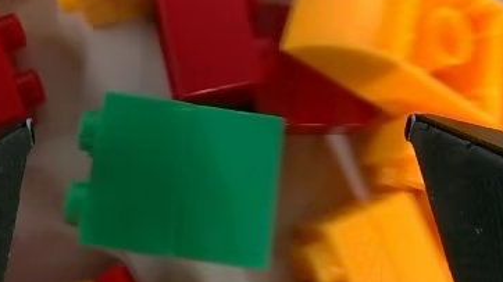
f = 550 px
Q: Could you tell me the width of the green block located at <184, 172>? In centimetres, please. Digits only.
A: 3.5
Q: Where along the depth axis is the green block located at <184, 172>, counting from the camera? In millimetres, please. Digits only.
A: 103
